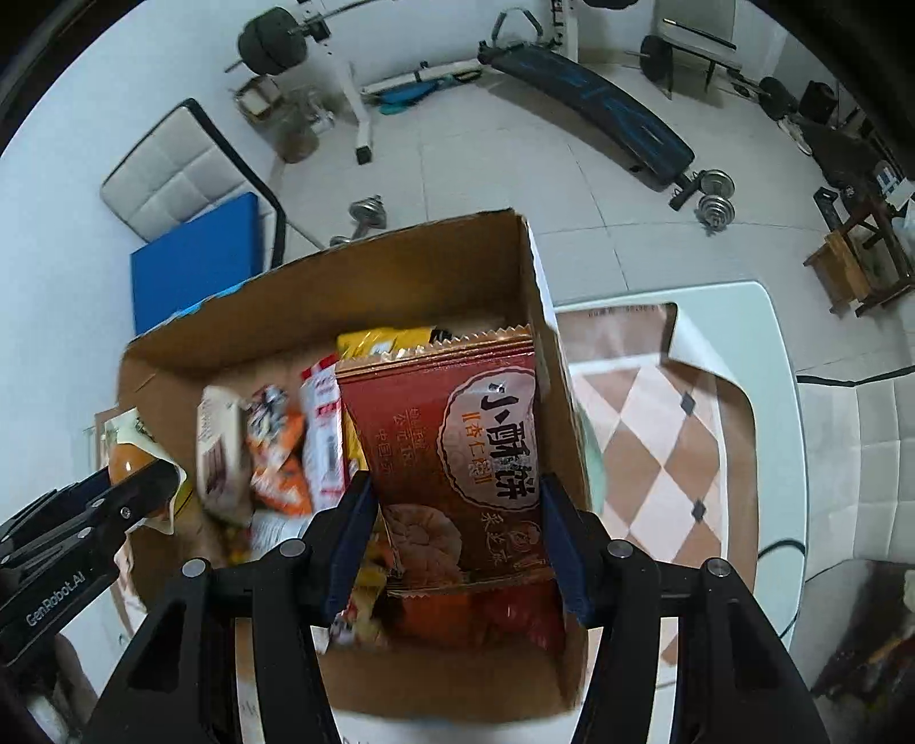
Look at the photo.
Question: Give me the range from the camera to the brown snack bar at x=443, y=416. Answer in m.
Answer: In this image, the depth of the brown snack bar at x=443, y=416 is roughly 0.099 m.

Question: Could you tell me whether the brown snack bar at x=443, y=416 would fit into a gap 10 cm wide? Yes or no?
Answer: Yes

